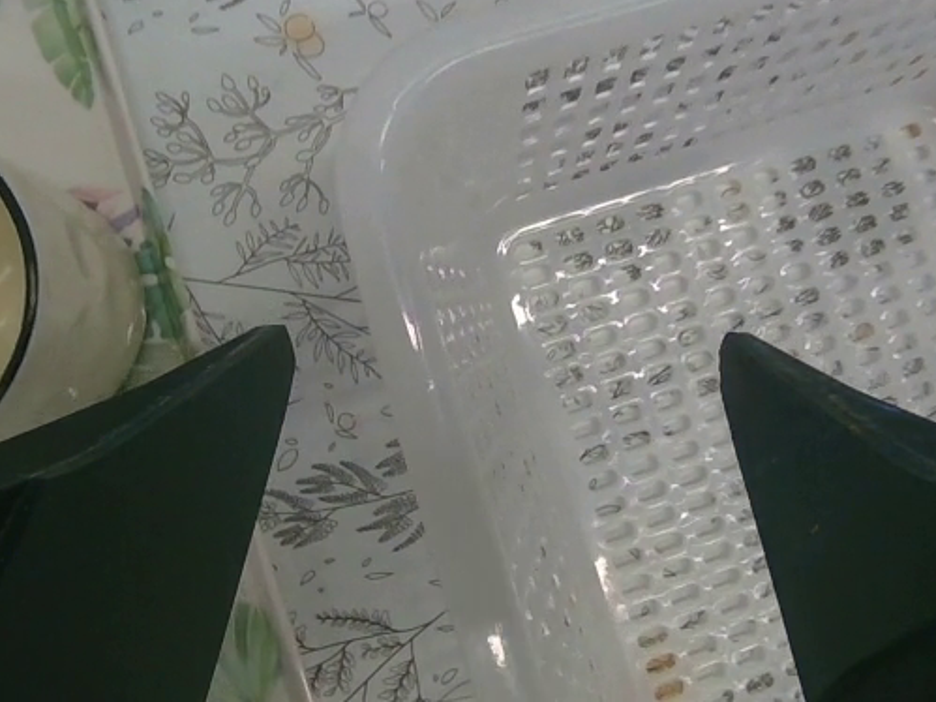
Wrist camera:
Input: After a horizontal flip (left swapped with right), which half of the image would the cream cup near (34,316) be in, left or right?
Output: right
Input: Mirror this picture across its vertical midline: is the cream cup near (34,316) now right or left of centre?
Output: right
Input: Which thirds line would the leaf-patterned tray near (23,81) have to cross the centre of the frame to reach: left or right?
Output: right
